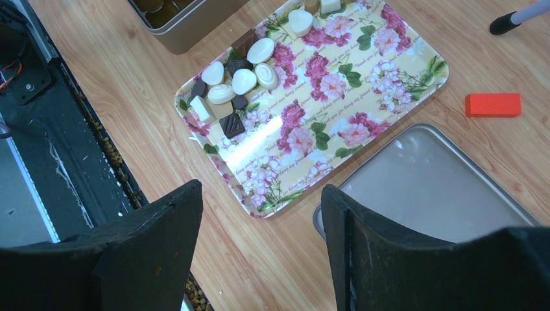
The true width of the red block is 27 millimeters.
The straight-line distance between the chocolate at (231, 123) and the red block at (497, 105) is 309 millimeters.
